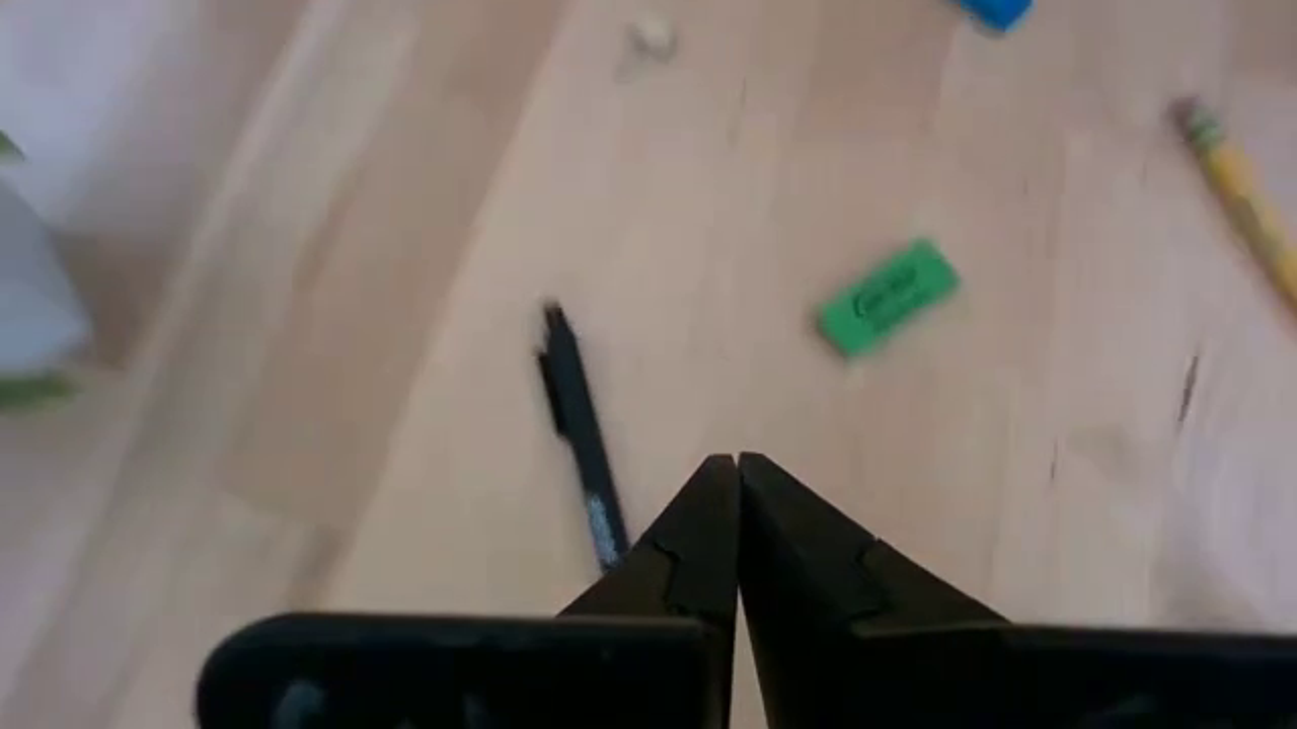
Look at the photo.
Tap the black pen at (578, 434) on its side nearest the green eraser at (888, 298). Does it scoot left or right as the camera sees it?
(A) left
(B) right
A
Suppose a robot labels objects in order along a horizontal pass, and the green eraser at (888, 298) gets a later label than the black pen at (578, 434). Did it start at the left or right?
(A) right
(B) left
B
To drag a selection box from the center of the black pen at (578, 434) to the center of the green eraser at (888, 298) in top-origin pixel coordinates, would the y displacement be negative or positive?
(A) negative
(B) positive
A
